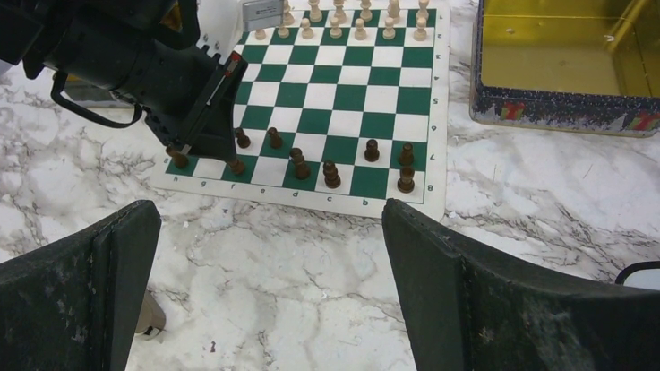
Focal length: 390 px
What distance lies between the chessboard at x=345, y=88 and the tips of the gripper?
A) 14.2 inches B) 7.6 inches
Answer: A) 14.2 inches
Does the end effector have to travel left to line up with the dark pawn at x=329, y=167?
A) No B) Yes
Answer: A) No
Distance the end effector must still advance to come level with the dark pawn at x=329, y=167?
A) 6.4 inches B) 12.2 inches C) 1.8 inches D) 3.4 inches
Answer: A) 6.4 inches
